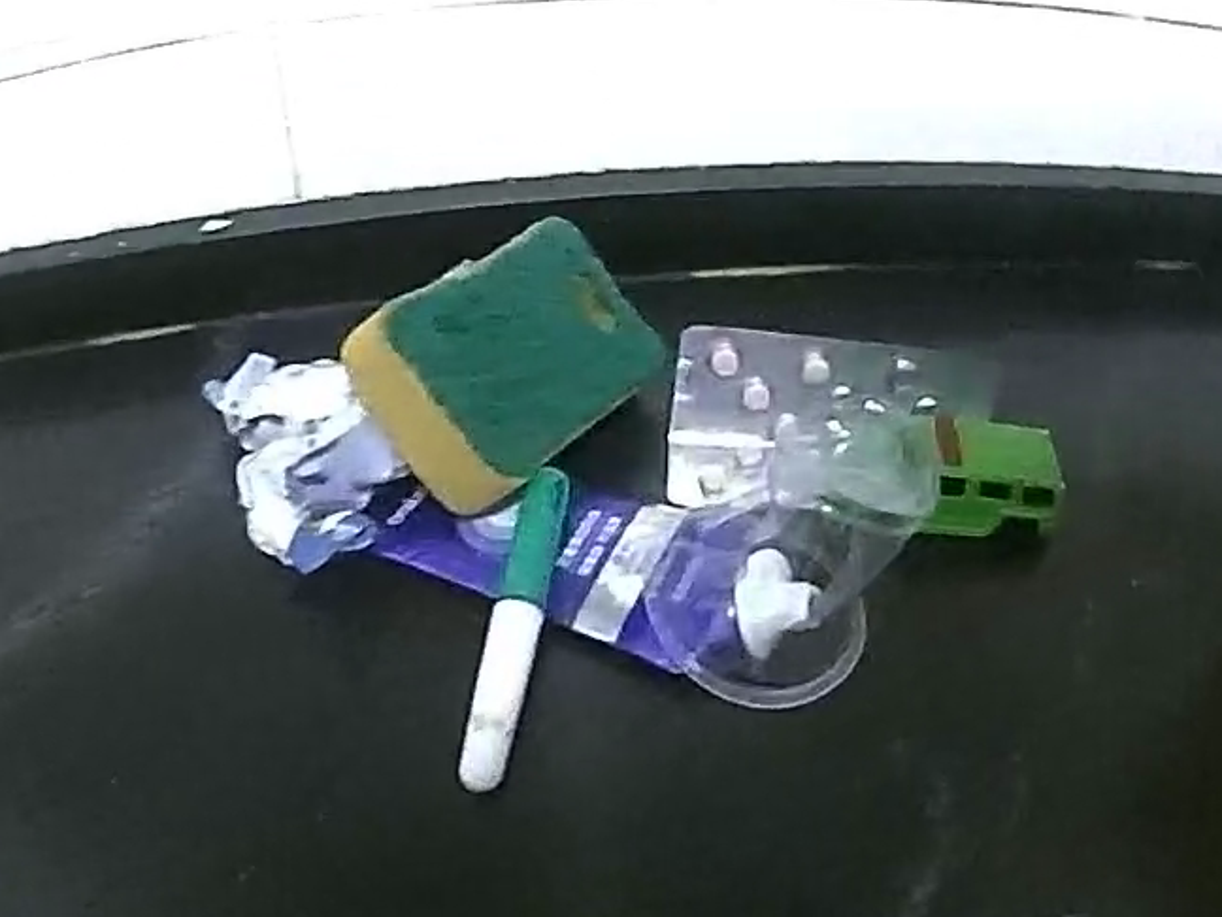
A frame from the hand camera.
(1) After a horizontal flip of the image, would the sponge sit on the right side of the crumpled wrappers?
Solution: no
(2) Tapping the sponge on its right side as the camera sees it: will that move the sponge away from the crumpled wrappers?
Solution: no
